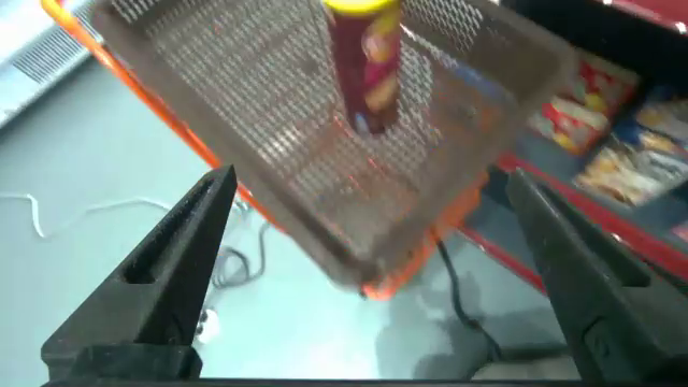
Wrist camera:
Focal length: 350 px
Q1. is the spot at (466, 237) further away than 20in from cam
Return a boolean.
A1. True

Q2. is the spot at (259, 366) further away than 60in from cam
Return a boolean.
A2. False

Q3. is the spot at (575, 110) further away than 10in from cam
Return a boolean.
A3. True

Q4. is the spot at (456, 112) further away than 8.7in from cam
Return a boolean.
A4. True

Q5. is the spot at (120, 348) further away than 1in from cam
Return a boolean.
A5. True

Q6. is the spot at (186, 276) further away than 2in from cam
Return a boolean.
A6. True

